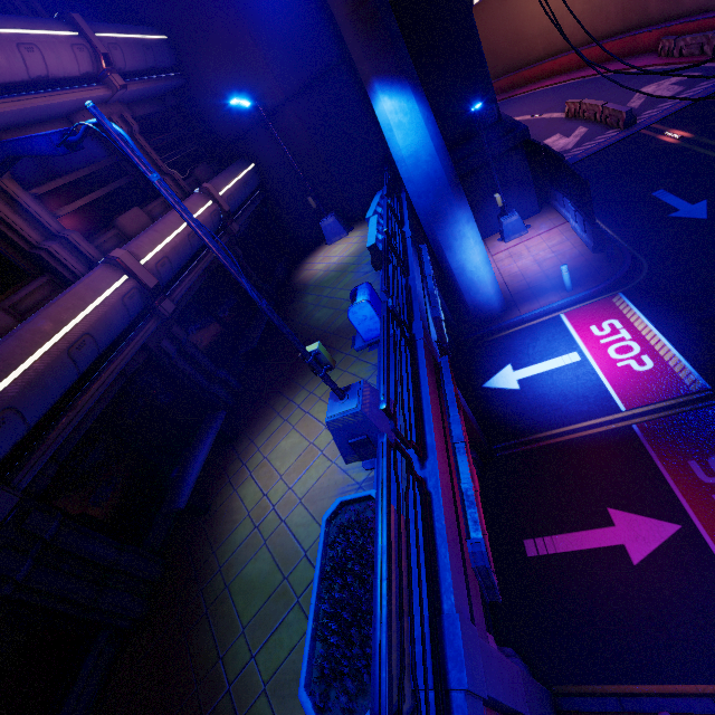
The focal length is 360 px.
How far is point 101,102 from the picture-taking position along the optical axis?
392 inches

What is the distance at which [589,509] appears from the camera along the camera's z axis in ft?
26.2

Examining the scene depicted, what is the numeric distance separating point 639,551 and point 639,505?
946mm

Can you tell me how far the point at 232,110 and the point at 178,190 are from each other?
5.33m

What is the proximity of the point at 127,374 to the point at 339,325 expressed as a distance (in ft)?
17.6

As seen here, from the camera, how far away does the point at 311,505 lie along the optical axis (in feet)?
20.5

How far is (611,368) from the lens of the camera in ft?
32.9

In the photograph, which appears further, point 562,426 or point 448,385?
point 562,426

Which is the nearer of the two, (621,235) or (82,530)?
(82,530)

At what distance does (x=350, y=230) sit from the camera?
16.0m

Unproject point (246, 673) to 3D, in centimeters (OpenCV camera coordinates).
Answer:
(-150, 426, 482)

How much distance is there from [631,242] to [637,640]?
1234 centimetres

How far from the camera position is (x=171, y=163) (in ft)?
41.1

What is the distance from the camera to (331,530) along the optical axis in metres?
4.83

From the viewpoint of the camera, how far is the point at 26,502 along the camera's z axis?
5.68 m

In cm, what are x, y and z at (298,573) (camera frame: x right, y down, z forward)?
(-90, 330, 546)

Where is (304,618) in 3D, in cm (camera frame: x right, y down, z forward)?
(-73, 360, 493)

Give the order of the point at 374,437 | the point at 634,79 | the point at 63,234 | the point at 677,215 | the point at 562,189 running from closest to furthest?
the point at 374,437, the point at 63,234, the point at 677,215, the point at 562,189, the point at 634,79

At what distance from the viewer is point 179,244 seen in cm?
957

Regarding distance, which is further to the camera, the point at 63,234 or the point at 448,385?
the point at 63,234

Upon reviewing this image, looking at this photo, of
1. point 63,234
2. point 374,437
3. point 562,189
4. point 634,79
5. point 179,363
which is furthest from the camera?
point 634,79

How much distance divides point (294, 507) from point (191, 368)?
5.18m

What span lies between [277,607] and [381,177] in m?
16.8
